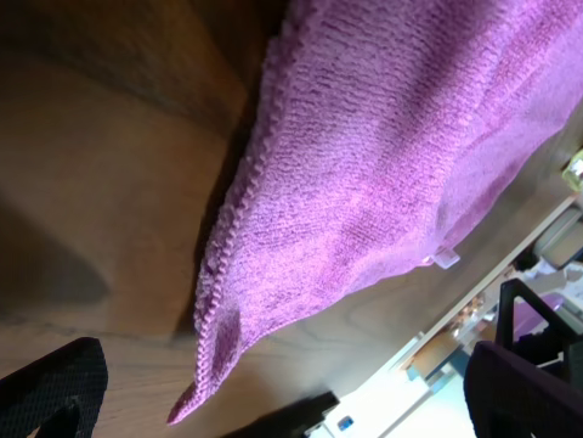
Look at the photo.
**How far away from the viewer does pixel (49, 150) sit (centimeters)? No need to be exact. Answer in a sentence.**
The camera is separated from pixel (49, 150) by 7 cm.

**What margin of depth does pixel (346, 357) have over pixel (123, 195) (centimeters)? No need to be exact. Answer in a sentence.**
The range offset of pixel (346, 357) beyond pixel (123, 195) is 38 cm.

**Who is nearer to the camera, pixel (60, 389) or pixel (147, 318)? Answer in a sentence.**
Looking at pixel (60, 389) and pixel (147, 318), the camera sits closer to pixel (60, 389).

**Pixel (61, 158) and pixel (249, 163): which one is nearer to the camera? Answer in a sentence.**
Weighing pixel (61, 158) against pixel (249, 163) for camera distance, the nearer is pixel (61, 158).

**Please give distance of pixel (346, 357) from pixel (49, 150). Measure in centimeters. No need to be exact. Answer in a sentence.**
The actual distance between pixel (346, 357) and pixel (49, 150) is close to 44 cm.

